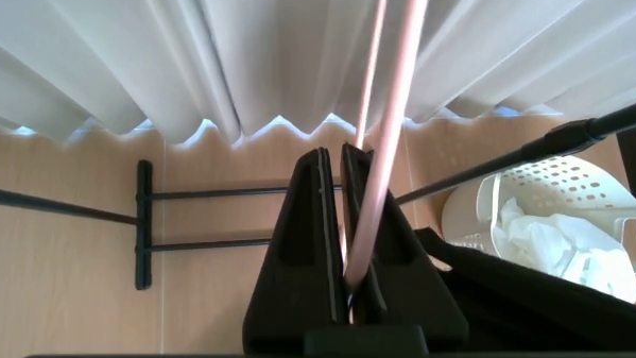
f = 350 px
Checking: how far is pixel (x=116, y=185) from my camera right now, in cm?
103.2 cm
What distance separates pixel (x=26, y=316) from the camera, in cm?
98.4 cm
How far into the scene is pixel (x=14, y=157), counting from the camera, in cm?
99.9 cm
Not the pixel distance, the real one: how far is pixel (x=215, y=163) from pixel (x=69, y=151), in cm?
44.1 cm
Please tell me the depth of pixel (x=215, y=163) as seen from the camera. Measure in cm.
109.8 cm
Could you estimate how far pixel (x=69, y=151) is from the camera, in cm?
103.3 cm
